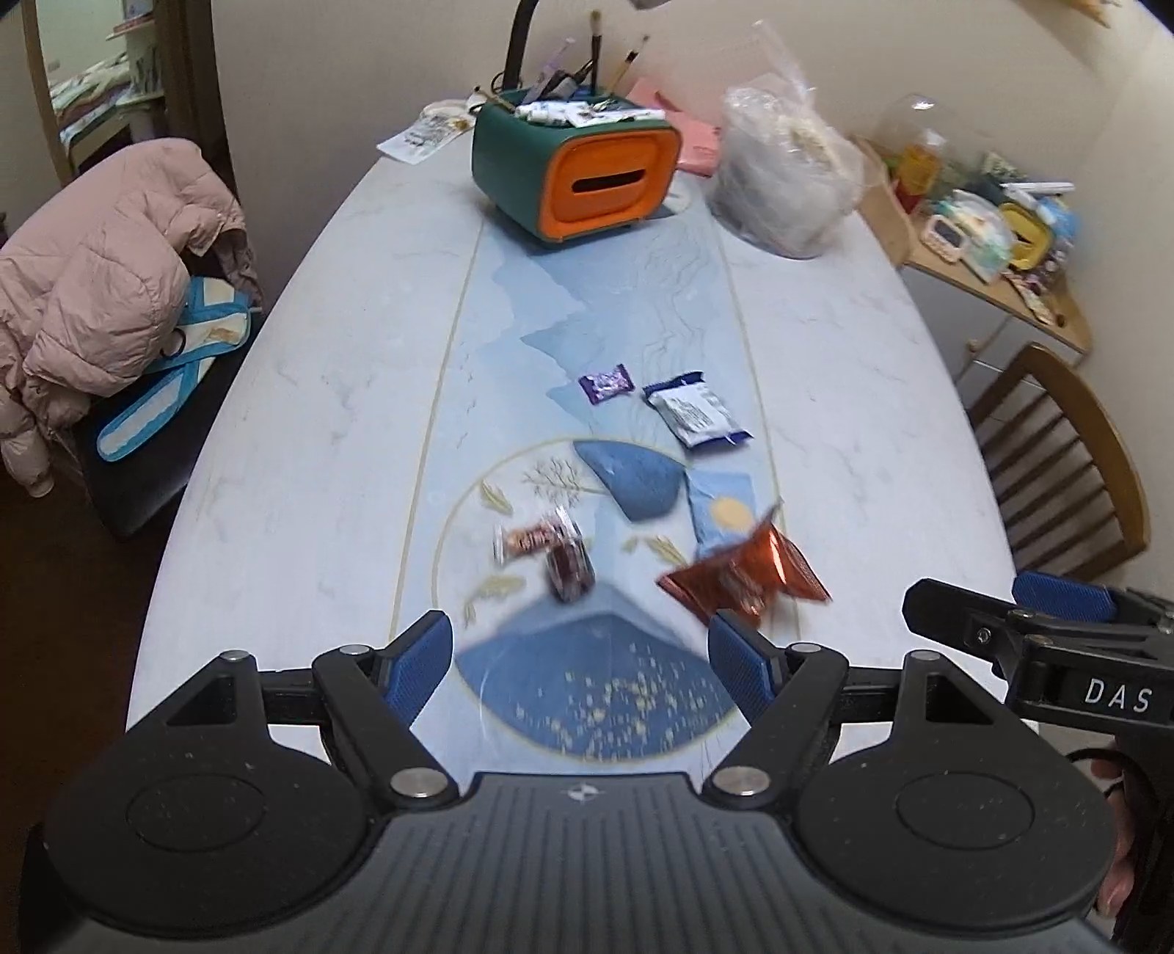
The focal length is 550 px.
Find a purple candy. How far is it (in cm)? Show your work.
Pixel: (613, 382)
Endpoints: (585, 392), (629, 375)
Size in the image = √((629 − 585)² + (392 − 375)²) = 47 px
Actual size ≈ 4.1 cm
Depth = focal length × actual size ÷ size in the image = 550 × 4.1 ÷ 47 = 48.0 cm
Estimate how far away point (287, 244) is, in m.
1.080
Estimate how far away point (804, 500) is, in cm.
45.2
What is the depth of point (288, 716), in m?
0.085
